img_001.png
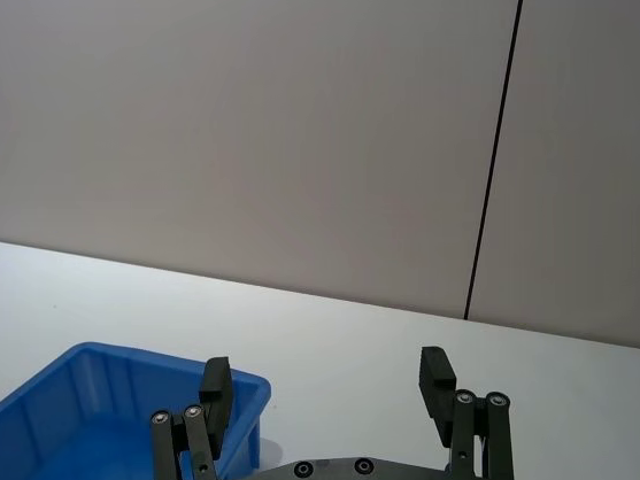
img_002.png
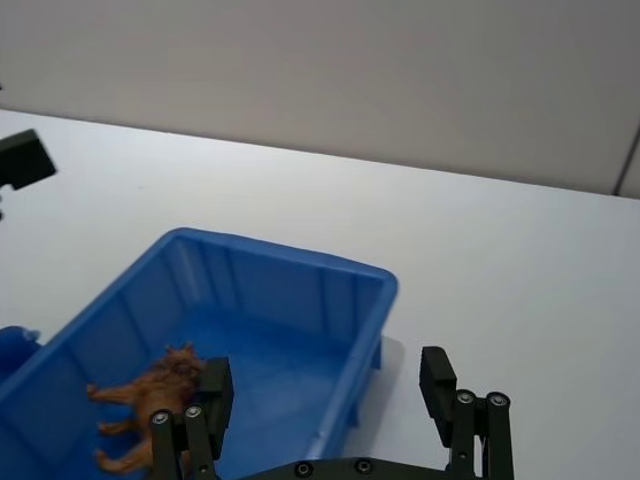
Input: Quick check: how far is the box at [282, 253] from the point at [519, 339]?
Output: That's roughly 18.3cm.
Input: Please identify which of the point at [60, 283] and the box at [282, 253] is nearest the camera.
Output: The box at [282, 253].
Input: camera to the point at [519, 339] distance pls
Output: It's 32.7cm away.
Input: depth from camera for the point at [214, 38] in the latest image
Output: It's about 52.6cm away.
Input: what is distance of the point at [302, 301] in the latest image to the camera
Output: Looks like 32.3cm.
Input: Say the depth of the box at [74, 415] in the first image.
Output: The box at [74, 415] in the first image sits about 36.8cm away.
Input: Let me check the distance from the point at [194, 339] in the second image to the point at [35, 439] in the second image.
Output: Somewhere around 11.9cm.
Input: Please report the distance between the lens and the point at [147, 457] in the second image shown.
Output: I'd say 24.0cm.
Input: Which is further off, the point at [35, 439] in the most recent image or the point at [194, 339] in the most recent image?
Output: The point at [194, 339] in the most recent image is the more distant one.
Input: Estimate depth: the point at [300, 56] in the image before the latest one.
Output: It's roughly 51.4cm from the lens.
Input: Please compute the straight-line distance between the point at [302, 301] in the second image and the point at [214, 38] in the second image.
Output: My estimate is 36.2cm.
